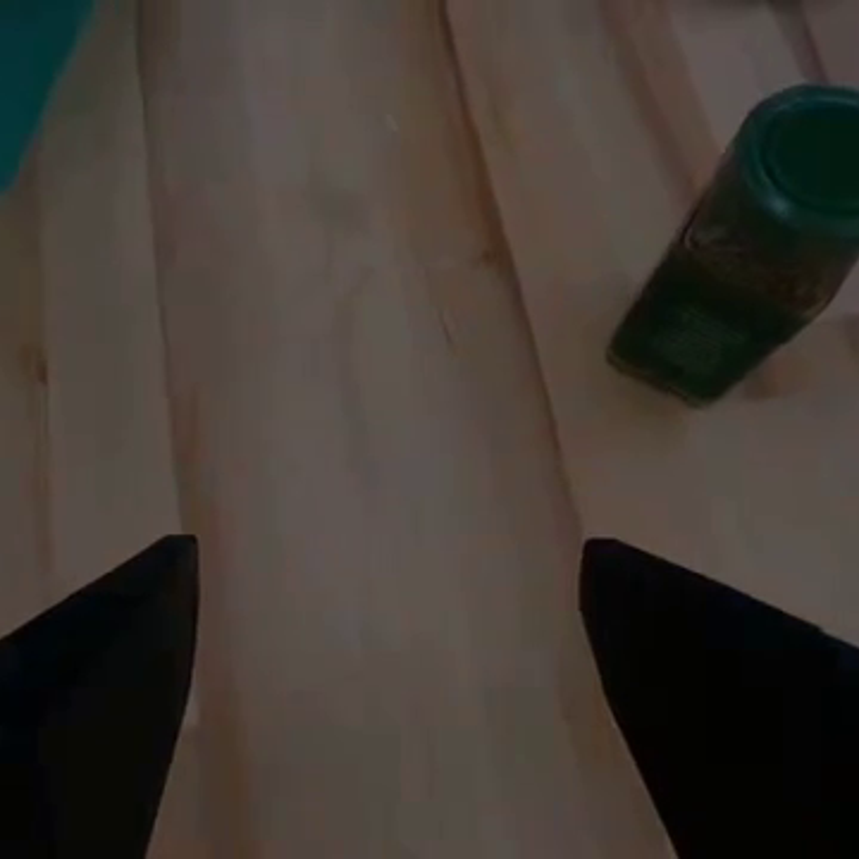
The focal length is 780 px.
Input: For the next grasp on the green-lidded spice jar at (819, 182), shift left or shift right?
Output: right
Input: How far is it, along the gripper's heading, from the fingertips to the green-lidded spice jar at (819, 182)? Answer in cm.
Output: 9.9 centimeters
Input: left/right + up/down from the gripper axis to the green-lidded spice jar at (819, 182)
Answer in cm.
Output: right by 10.7 centimeters, then up by 4.8 centimeters
